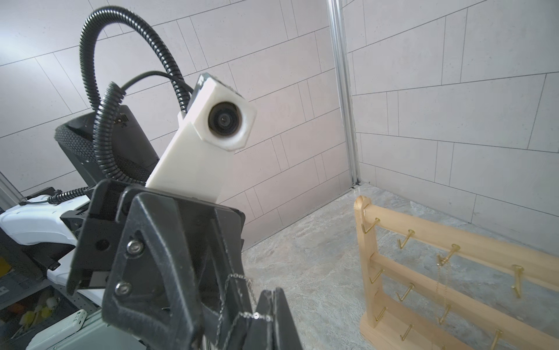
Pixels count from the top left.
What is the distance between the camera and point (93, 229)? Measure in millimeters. around 124 mm
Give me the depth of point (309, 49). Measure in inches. around 26.7 in
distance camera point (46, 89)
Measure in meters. around 0.498 m
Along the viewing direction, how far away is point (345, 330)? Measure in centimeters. around 41.1 cm
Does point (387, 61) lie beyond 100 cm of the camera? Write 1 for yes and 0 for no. 0
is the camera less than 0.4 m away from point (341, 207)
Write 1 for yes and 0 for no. 0
